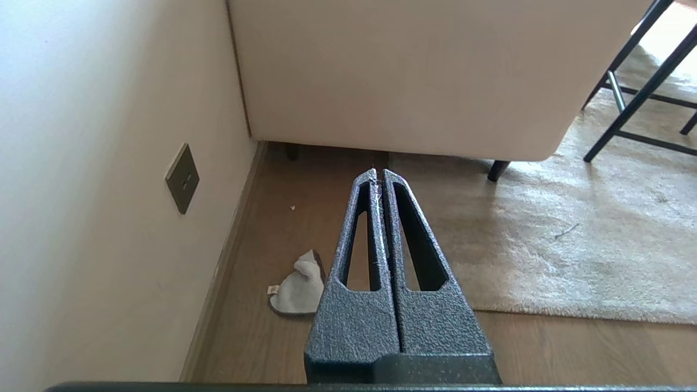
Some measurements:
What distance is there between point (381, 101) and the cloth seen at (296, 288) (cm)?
approx. 48.2cm
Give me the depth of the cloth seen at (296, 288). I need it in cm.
approx. 79.4cm
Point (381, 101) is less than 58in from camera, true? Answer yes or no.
yes
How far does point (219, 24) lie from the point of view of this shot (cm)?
approx. 67.2cm
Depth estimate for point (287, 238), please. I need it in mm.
approx. 937mm
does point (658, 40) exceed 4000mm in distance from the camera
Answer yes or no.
no
